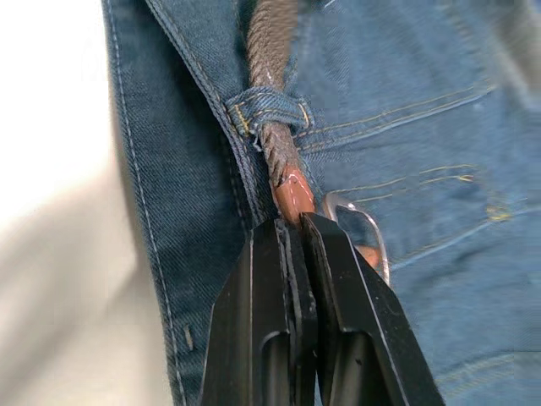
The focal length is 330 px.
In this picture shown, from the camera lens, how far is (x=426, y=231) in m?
0.16

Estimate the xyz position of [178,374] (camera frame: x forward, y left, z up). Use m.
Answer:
(0.105, 0.029, -0.056)

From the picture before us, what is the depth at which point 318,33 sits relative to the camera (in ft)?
0.50

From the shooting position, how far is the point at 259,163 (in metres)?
0.10

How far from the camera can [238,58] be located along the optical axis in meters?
0.12

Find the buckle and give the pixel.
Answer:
(359,221)

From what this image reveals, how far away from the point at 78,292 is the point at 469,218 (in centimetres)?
18.5

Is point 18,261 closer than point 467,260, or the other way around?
point 18,261

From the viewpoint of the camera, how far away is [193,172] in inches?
4.62

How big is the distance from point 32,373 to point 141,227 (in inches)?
2.26

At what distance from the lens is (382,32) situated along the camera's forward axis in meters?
0.18

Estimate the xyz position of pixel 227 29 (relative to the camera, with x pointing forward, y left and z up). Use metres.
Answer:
(0.123, 0.016, 0.063)

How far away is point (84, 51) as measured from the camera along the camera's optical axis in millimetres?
136

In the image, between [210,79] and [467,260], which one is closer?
[210,79]

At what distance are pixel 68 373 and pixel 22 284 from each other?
0.110 ft

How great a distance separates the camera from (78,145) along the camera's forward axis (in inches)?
4.92

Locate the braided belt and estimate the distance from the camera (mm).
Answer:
(270,50), 127 mm

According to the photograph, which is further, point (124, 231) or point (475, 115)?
point (475, 115)

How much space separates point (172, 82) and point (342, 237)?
91 mm
